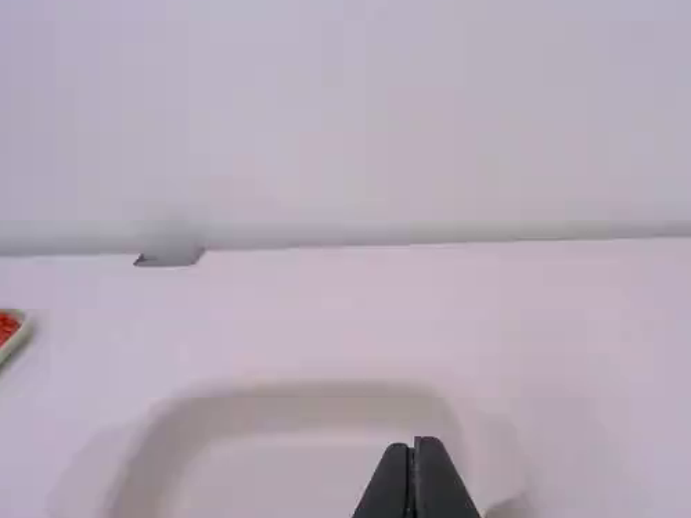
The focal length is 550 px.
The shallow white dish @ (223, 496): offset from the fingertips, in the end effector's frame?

Left: 11.0 cm, down: 18.0 cm, forward: 15.3 cm

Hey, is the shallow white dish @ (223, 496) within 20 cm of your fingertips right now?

No

